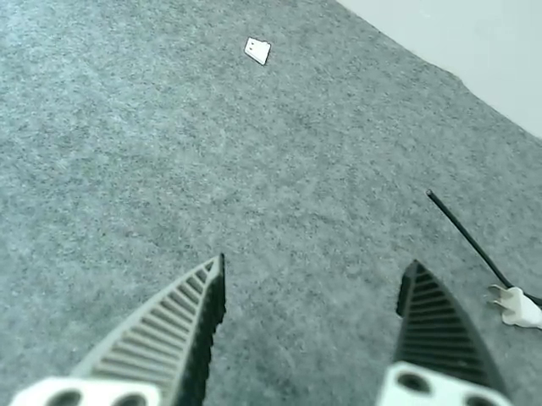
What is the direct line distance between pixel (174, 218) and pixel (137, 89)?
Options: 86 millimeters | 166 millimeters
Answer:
86 millimeters
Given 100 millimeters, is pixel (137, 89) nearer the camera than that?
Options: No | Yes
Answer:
No
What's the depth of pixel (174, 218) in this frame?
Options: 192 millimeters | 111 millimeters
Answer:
192 millimeters
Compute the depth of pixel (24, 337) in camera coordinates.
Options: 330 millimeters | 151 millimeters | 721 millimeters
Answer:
151 millimeters
